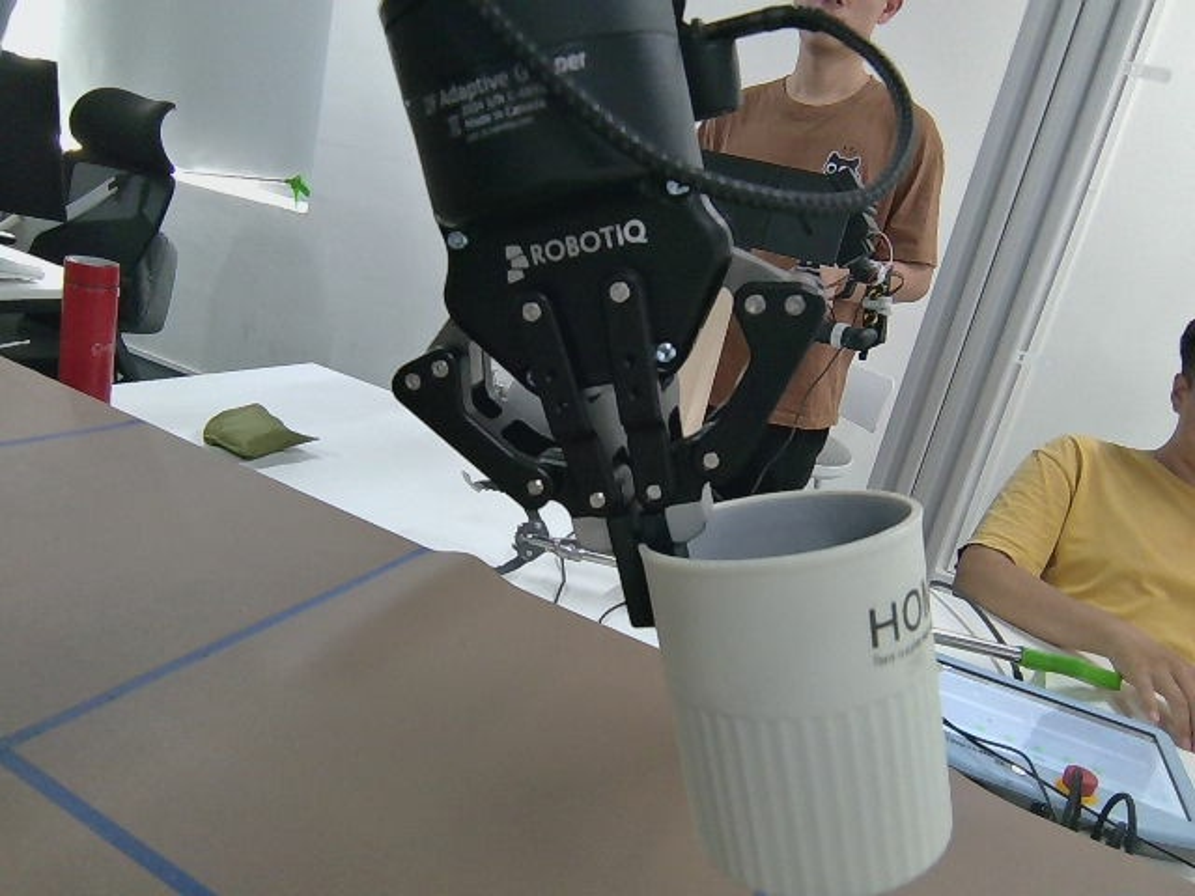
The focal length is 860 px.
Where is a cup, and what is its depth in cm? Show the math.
Location: (794, 626)
Edges: (675, 708), (937, 682)
Apparent size = sqrt((937 - 675)**2 + (708 - 682)**2) = 263 px
Actual size ~ 7.2 cm
Distance = focal length * actual size / apparent size = 860 * 7.2 / 263 = 23.5 cm
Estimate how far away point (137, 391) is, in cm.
136.2
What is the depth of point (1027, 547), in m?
1.33
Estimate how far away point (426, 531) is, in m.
1.10
